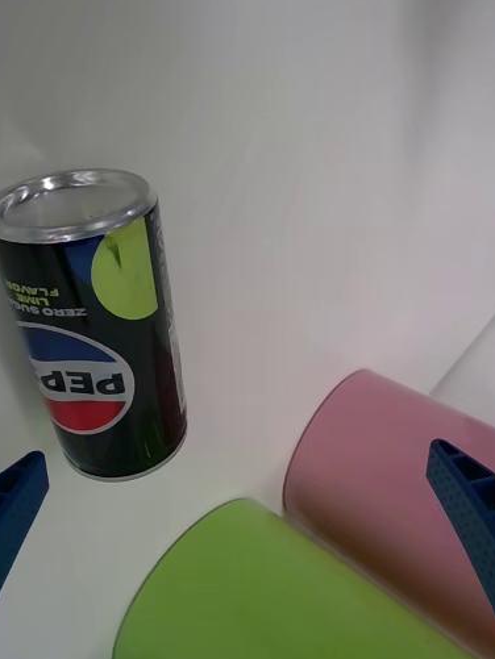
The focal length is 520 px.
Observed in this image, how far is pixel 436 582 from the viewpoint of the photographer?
353 millimetres

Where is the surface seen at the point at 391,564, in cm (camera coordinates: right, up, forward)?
(10.1, -16.6, 37.0)

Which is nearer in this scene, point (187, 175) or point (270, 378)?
point (187, 175)

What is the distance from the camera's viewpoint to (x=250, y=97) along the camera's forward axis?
9.20 inches

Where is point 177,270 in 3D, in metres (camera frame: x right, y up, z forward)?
(-0.033, 0.028, 0.242)

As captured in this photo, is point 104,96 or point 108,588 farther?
point 108,588

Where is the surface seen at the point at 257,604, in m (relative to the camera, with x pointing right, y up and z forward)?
(0.006, -0.159, 0.302)

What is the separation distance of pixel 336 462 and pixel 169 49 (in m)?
0.311

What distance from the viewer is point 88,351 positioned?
0.523 feet

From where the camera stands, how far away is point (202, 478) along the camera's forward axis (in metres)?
0.330

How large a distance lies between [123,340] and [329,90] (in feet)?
0.640

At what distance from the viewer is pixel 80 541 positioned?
0.263 meters

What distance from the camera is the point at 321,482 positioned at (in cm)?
40.4

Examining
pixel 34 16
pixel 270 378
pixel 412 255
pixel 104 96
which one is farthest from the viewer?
pixel 412 255

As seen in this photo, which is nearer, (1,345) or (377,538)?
(1,345)

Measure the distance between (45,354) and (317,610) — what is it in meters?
0.228

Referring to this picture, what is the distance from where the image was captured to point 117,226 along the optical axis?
14.3 centimetres

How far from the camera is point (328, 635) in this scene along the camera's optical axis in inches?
11.24

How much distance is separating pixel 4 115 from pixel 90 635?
0.286 metres

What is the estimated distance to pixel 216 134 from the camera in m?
0.227

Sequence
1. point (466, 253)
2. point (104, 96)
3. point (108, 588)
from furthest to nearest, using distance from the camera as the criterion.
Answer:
point (466, 253) → point (108, 588) → point (104, 96)

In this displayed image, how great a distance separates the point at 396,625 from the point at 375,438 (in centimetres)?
13.2

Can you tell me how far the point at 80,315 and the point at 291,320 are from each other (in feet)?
0.669
